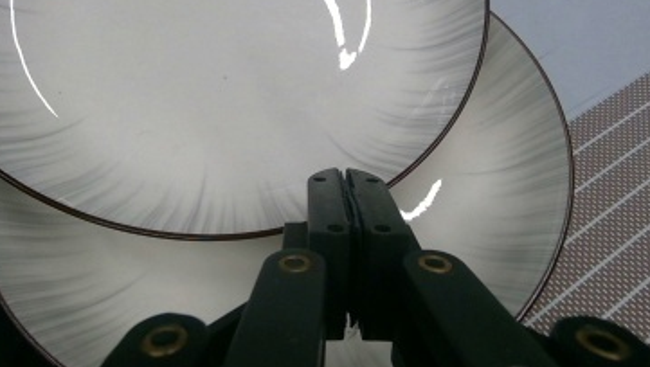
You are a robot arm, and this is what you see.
- point (x=515, y=153) range from camera (centimeters): 13
- point (x=0, y=195) camera distance (centimeters): 12
- sensor-to-point (x=108, y=240) distance (centimeters): 13
- point (x=211, y=285) ↔ point (x=604, y=297) distance (centimeters): 14
